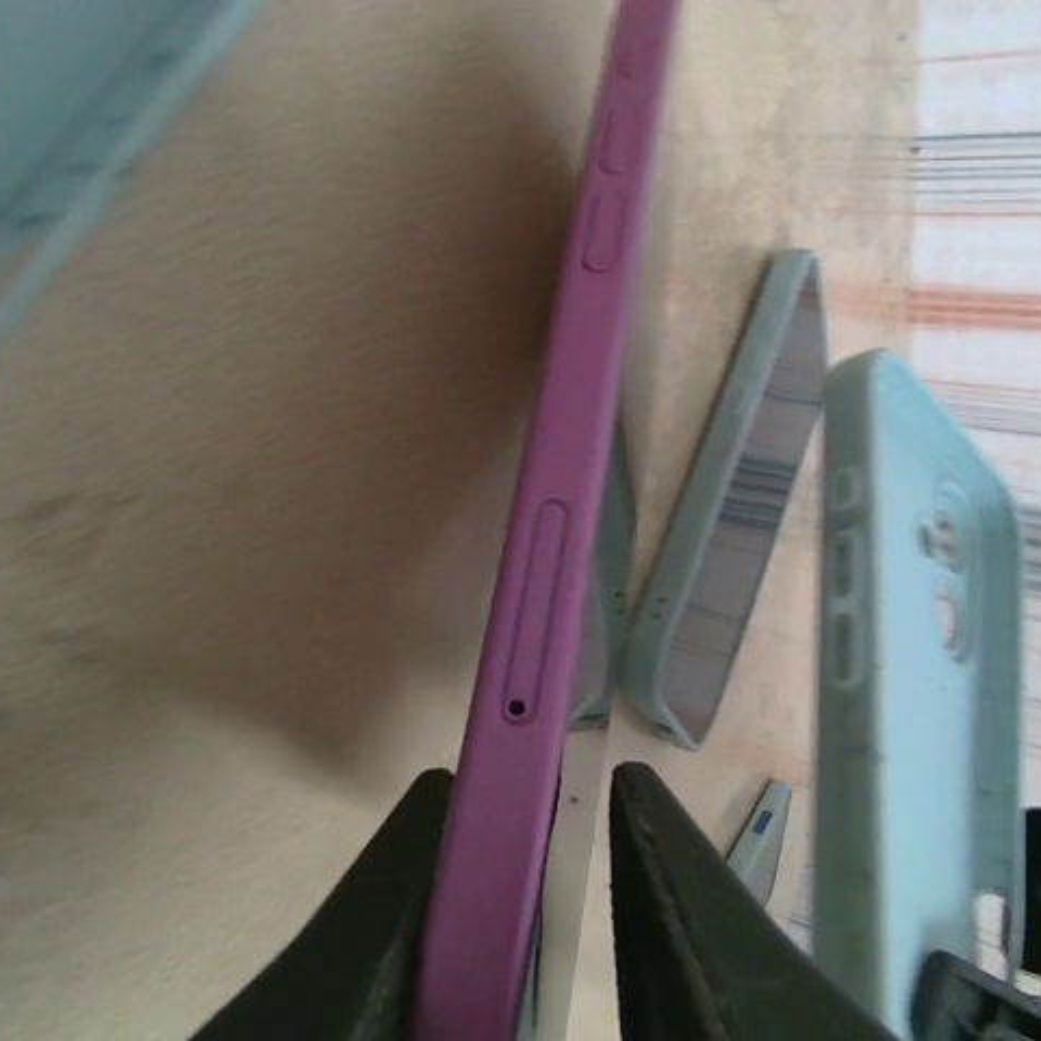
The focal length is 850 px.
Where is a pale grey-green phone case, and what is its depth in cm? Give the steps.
Pixel: (918, 814)
Endpoints: (918, 380), (918, 972)
Span in the image = 972 - 380 = 592 px
Actual span ≈ 10.6 cm
Depth = focal length × actual span / span in the image = 850 × 10.6 / 592 = 15.2 cm
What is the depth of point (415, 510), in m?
0.126
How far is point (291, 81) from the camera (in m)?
0.091
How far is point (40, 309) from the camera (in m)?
0.073
